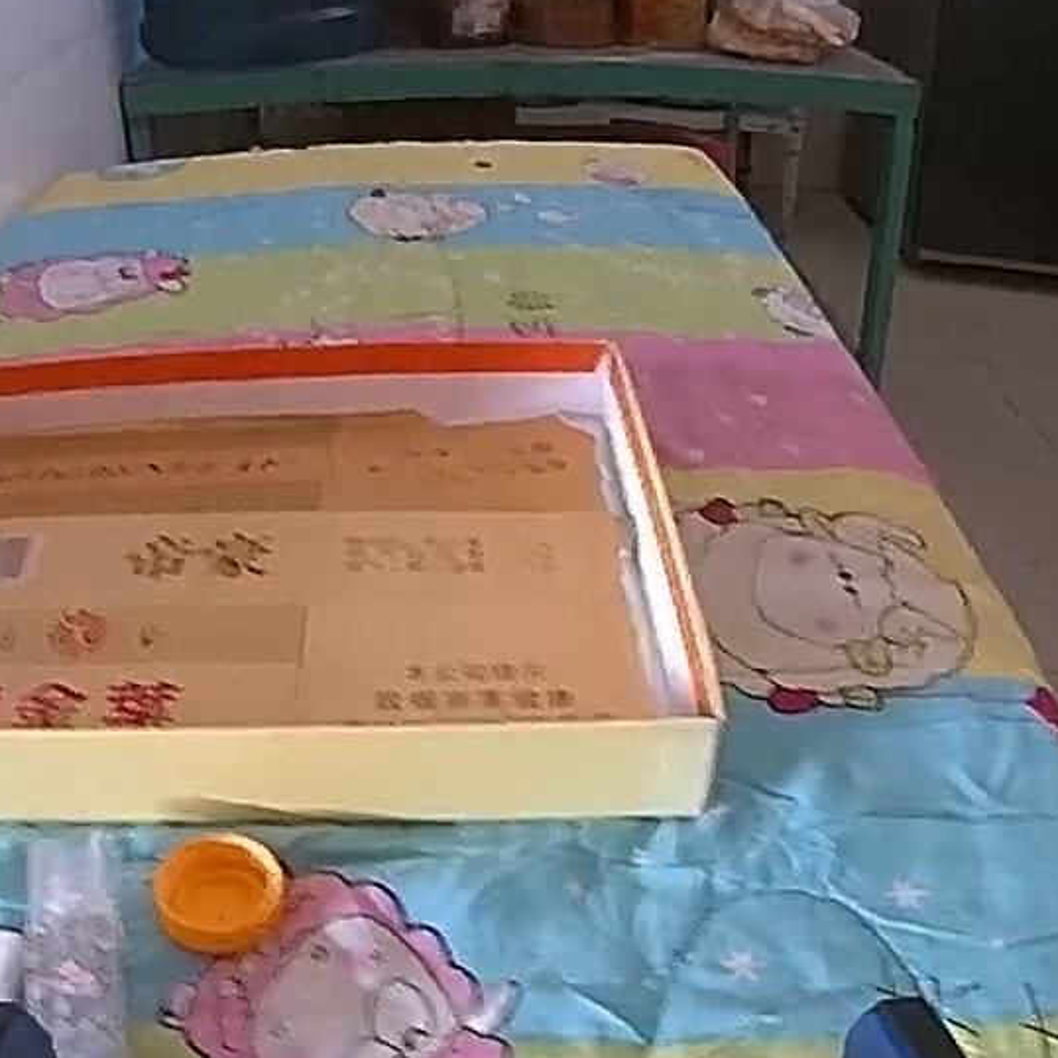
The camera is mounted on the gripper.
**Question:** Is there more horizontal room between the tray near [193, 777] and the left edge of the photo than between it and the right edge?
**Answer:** no

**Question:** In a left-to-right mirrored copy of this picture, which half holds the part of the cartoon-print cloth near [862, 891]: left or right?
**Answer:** left

